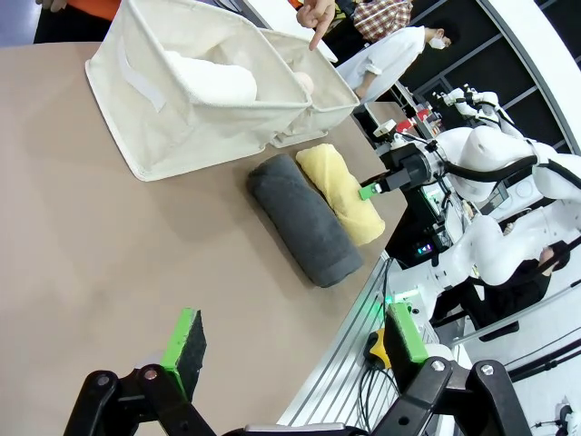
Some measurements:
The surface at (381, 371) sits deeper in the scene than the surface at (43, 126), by 47.9 centimeters.
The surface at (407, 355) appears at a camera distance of 10.8 centimeters.
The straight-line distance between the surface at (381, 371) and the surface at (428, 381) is 78.5 centimeters.
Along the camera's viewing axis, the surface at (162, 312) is 31.4 centimeters out.
